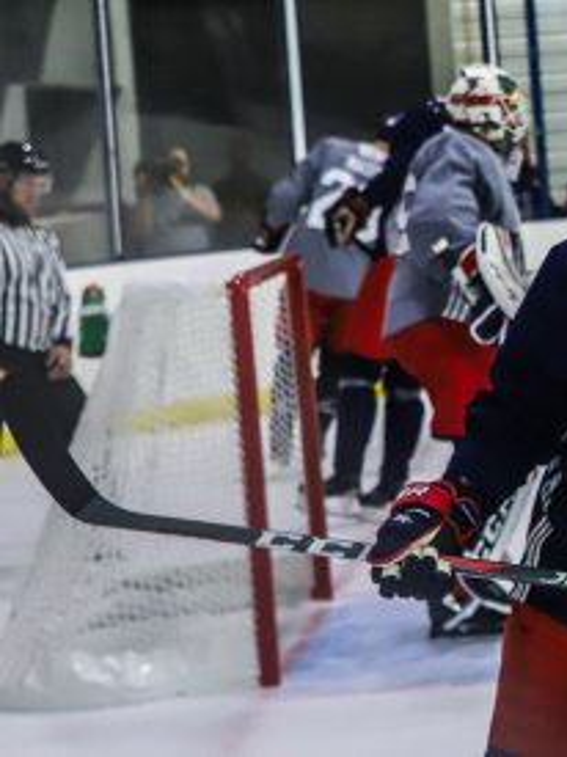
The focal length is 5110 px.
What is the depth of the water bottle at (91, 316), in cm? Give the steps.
Endpoints: (96, 282), (92, 358)
Real span ≈ 19.8 cm
Span in pixels = √((96 − 92)² + (358 − 282)²) = 76 px
Distance = focal length × real span ÷ span in pixels = 5110 × 19.8 ÷ 76 = 1331.3 cm
